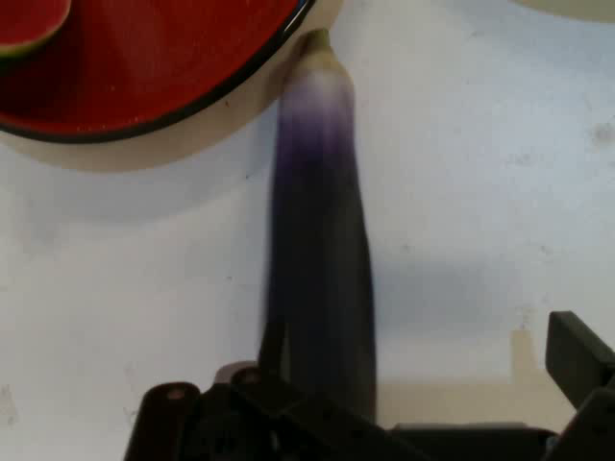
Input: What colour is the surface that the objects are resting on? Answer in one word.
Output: White
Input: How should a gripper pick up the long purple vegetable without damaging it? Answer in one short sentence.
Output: Grip it gently around its middle so the skin isn't bruised.
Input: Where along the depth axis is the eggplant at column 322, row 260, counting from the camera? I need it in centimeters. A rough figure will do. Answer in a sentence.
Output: That's 25 centimeters.
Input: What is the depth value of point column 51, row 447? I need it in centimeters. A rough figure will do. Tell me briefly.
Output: Depth: 29 centimeters.
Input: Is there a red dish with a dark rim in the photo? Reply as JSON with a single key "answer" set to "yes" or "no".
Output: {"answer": "yes"}
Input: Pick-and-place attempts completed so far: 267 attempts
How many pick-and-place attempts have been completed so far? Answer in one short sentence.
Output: So far, 267 attempts have been completed.
